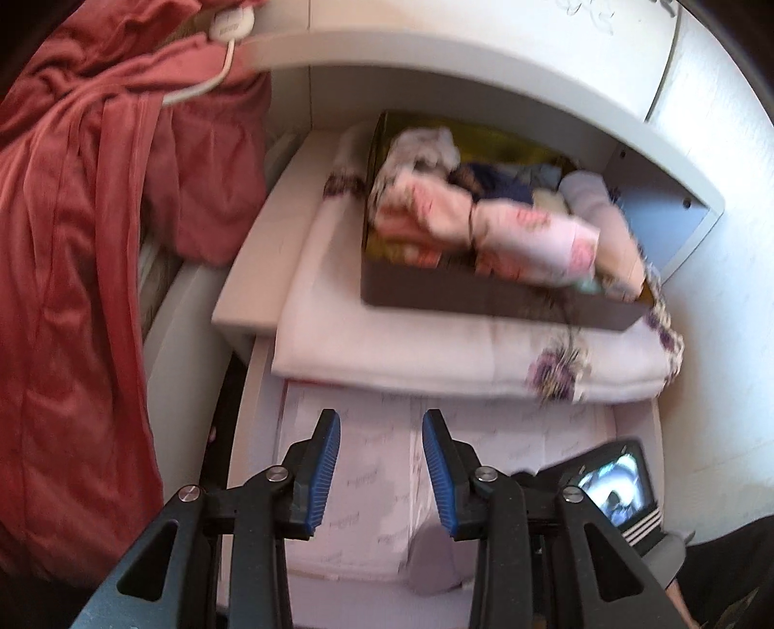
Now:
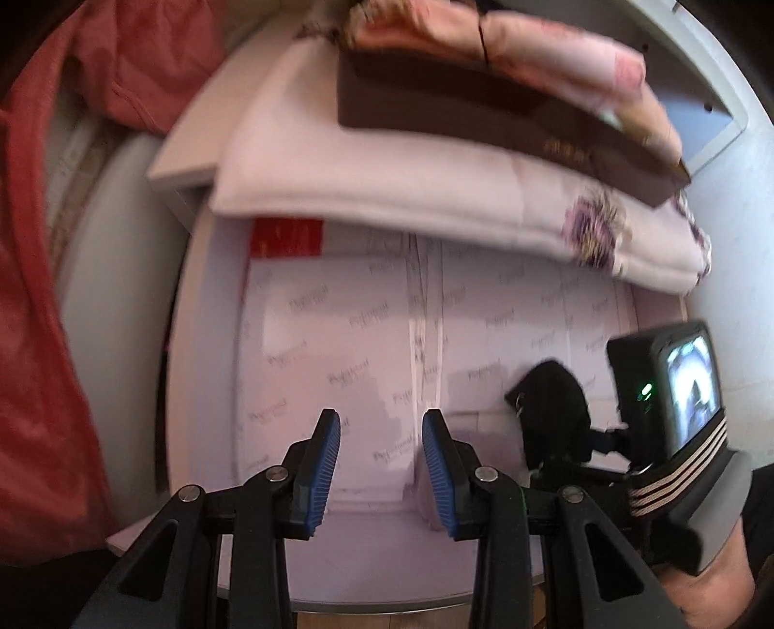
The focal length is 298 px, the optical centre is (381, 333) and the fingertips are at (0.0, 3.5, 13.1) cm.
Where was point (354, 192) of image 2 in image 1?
[370, 368]
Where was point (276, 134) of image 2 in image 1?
[316, 311]
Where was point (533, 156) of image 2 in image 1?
[510, 317]
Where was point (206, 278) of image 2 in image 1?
[258, 411]
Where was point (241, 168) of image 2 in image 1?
[291, 342]
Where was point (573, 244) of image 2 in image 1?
[535, 387]
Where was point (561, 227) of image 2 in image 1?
[525, 378]
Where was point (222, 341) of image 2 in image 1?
[266, 449]
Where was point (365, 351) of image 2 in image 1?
[375, 463]
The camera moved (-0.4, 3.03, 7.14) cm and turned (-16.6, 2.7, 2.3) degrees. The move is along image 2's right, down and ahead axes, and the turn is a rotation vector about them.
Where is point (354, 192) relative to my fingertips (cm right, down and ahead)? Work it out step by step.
Match in image 1: (370, 368)
Lens distortion: too large to triangulate
Depth ≈ 12.3 cm
Right of the camera ≈ -1.2 cm
Down from the camera ≈ -6.4 cm
Offset = (right, down, depth) - fingertips = (-1.2, -6.4, 12.3) - (0.0, 3.5, 13.1) = (-1.2, -9.9, -0.8) cm
Between the fingers? no
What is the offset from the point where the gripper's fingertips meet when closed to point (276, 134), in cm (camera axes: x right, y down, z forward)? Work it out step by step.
Match in image 1: (316, 311)
Lens distortion: too large to triangulate
Depth ≈ 12.1 cm
Right of the camera ≈ -5.4 cm
Down from the camera ≈ -10.2 cm
Offset = (right, down, depth) - fingertips = (-5.4, -10.2, 12.1) - (0.0, 3.5, 13.1) = (-5.4, -13.7, -1.0) cm
Between the fingers? no
